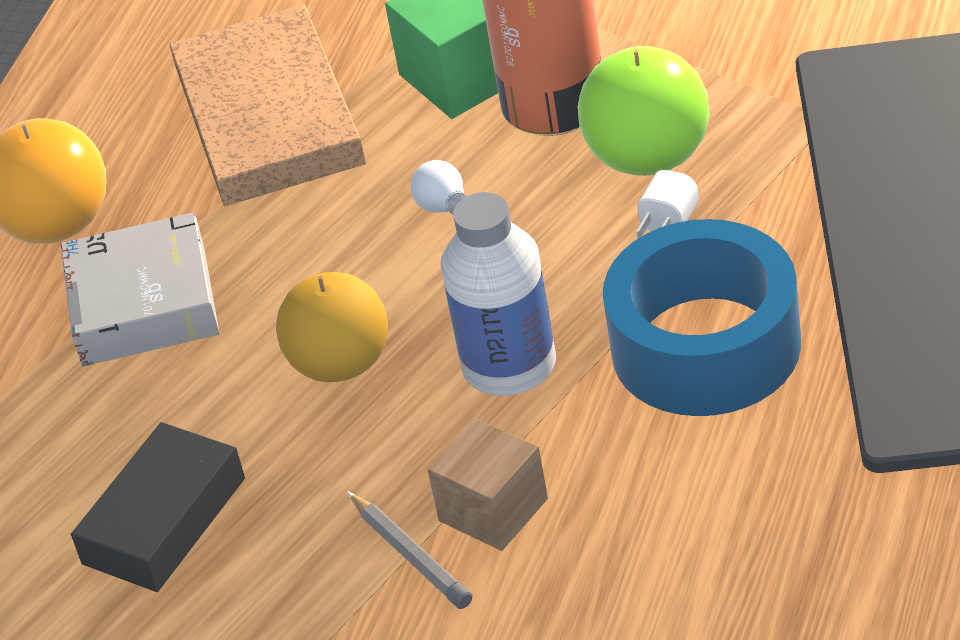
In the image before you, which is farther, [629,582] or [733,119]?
[733,119]

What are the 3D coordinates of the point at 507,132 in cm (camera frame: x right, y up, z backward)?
(1.7, 11.6, -171.7)

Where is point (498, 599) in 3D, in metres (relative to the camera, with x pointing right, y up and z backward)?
(0.010, -0.147, -1.456)

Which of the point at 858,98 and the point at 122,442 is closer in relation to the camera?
the point at 122,442

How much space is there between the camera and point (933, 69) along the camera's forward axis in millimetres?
1687

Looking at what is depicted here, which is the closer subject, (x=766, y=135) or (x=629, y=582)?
(x=629, y=582)

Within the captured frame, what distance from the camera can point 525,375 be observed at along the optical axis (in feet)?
5.086

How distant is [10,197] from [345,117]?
0.212m

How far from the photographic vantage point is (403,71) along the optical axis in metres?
1.761

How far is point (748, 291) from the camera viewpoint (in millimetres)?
1571

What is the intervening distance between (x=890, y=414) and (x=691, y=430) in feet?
0.358

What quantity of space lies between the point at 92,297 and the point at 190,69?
21.0cm

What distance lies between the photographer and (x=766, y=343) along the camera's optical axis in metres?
1.504

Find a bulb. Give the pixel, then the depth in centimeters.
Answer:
(437, 186), 165.1 centimeters

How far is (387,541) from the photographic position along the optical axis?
1.487 m

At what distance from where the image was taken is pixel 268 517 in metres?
1.518

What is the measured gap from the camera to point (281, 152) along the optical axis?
5.571ft

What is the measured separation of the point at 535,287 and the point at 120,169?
13.77 inches
